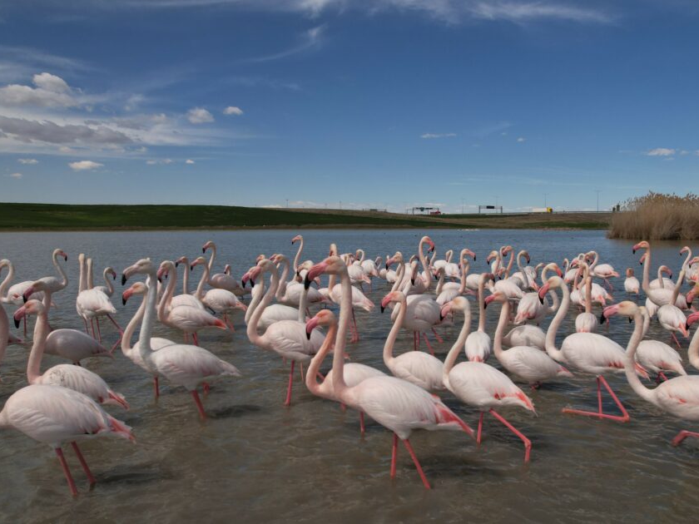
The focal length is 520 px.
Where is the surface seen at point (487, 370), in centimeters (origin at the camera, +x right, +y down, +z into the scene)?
(154, 121, 566)

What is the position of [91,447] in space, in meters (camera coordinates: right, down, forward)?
(-2.79, 2.03, 5.87)

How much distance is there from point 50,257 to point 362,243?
22447 mm

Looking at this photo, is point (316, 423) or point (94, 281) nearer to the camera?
point (316, 423)

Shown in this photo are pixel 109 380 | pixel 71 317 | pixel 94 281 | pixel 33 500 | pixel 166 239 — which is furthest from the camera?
pixel 166 239

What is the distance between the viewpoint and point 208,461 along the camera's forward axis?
18.1ft

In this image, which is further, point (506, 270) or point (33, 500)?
point (506, 270)

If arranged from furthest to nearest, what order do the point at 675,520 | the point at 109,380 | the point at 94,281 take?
the point at 94,281 → the point at 109,380 → the point at 675,520

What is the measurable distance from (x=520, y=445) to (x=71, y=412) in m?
4.49

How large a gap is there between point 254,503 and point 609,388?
4.51 meters

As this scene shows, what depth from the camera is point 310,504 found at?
15.1 feet

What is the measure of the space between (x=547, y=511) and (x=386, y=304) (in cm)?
338

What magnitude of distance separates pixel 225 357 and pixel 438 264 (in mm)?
10419

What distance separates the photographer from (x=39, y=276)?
2012 cm

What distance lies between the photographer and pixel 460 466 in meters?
5.21

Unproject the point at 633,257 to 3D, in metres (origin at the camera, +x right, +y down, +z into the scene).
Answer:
(14.18, -0.22, 24.83)

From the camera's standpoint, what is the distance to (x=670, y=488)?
15.0 feet

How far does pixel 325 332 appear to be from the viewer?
936 cm

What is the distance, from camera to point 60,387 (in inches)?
201

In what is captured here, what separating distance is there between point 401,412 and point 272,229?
70704mm

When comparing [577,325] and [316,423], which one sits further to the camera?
[577,325]

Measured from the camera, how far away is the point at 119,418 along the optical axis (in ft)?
22.1

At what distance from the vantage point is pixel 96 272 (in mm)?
21652
